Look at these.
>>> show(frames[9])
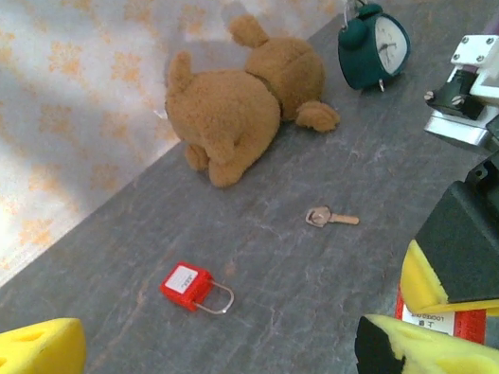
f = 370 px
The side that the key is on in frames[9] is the right.
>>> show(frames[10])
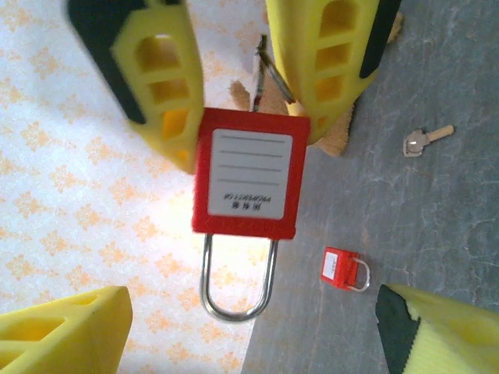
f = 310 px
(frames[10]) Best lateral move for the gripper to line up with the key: right.
